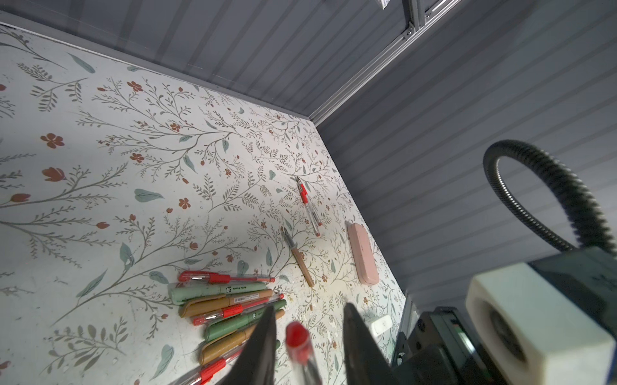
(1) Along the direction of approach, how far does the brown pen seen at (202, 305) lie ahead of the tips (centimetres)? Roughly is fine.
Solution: about 11 cm
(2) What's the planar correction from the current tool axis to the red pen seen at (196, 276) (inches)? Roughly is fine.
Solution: 6 in to the left; 5 in down
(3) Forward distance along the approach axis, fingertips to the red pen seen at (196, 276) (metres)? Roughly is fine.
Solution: about 0.14 m
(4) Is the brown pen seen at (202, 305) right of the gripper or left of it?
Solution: left
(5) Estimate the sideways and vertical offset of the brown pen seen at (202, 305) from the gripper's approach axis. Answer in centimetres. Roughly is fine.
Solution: 13 cm to the left; 14 cm down
